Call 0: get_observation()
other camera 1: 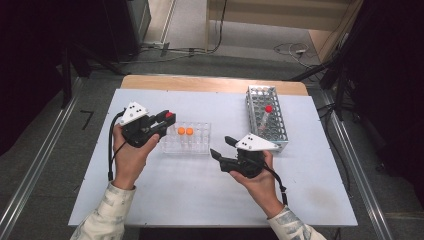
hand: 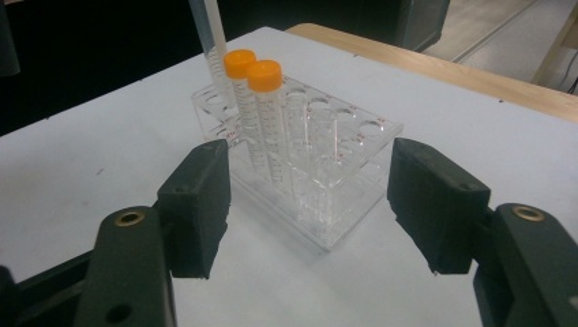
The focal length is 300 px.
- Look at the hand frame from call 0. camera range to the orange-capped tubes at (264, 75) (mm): 169
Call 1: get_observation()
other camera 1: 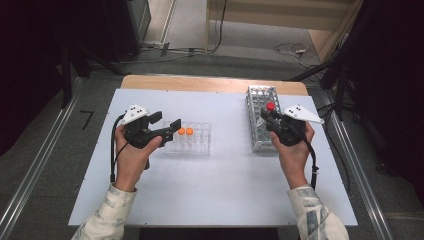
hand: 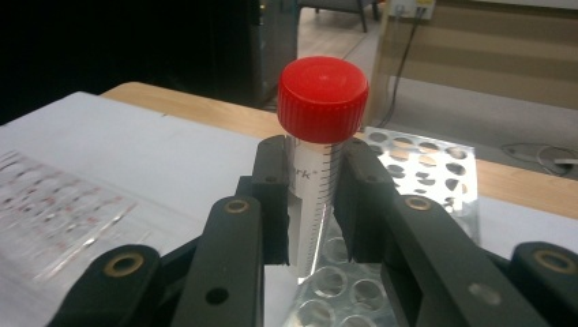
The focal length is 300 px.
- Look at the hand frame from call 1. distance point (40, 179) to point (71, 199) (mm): 47
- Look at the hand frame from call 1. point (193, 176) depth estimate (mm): 358
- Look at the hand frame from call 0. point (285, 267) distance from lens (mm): 213
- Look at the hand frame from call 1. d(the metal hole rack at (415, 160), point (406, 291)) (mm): 222
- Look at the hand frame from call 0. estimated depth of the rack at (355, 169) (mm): 181
